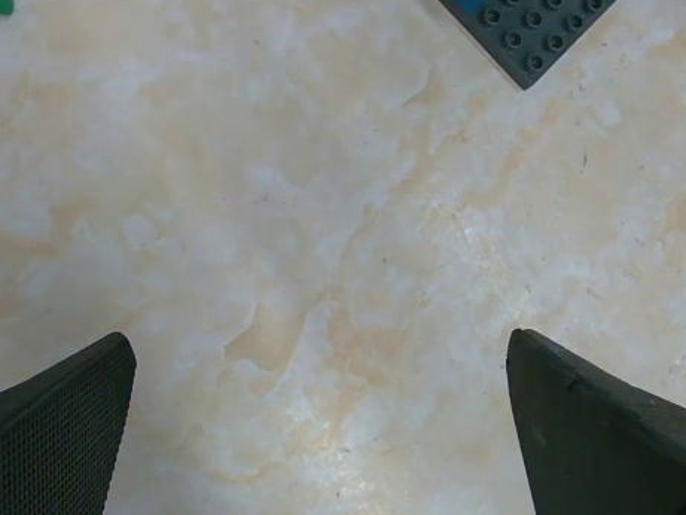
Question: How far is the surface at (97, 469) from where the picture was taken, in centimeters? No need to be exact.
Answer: 12cm.

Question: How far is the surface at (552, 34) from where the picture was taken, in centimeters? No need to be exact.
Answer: 33cm.

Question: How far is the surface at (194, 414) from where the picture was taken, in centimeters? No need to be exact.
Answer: 30cm.

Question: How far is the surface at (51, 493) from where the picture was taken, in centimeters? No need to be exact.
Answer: 10cm.

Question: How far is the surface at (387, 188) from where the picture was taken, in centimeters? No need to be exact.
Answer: 32cm.

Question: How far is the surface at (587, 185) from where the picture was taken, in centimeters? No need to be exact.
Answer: 34cm.

